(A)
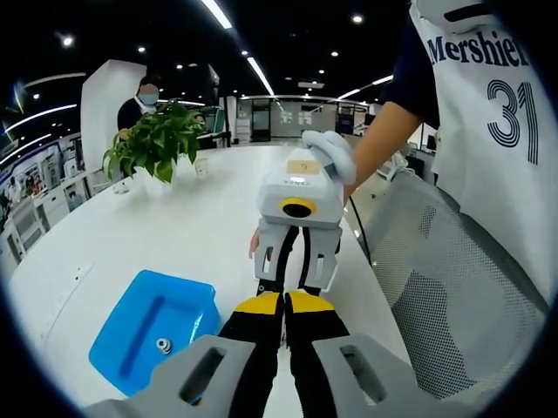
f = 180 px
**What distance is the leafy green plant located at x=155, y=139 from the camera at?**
0.420 metres

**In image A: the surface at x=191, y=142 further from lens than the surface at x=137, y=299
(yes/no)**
Yes

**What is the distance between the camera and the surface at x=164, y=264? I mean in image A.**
0.280 metres

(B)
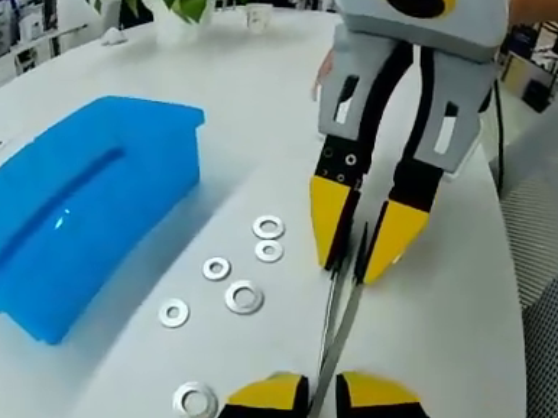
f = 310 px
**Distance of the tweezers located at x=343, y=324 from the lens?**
0.139 metres

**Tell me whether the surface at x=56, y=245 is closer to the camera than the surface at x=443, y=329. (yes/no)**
Yes

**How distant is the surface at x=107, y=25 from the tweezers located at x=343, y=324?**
2.678 metres

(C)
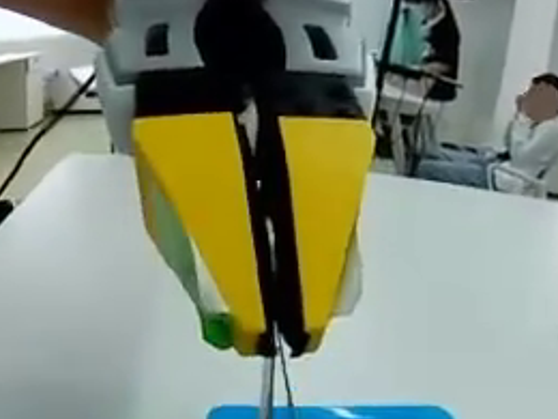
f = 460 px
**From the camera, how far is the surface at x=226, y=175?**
0.098 metres

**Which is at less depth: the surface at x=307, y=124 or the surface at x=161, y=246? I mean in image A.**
The surface at x=161, y=246

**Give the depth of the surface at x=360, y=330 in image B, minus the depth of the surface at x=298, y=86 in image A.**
-4.429 metres

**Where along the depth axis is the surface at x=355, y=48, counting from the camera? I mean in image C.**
0.134 metres

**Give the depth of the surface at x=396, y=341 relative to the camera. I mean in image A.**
0.150 metres

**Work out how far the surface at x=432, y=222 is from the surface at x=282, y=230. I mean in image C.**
0.544 metres

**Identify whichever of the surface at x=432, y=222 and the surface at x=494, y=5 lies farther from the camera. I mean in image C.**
The surface at x=494, y=5

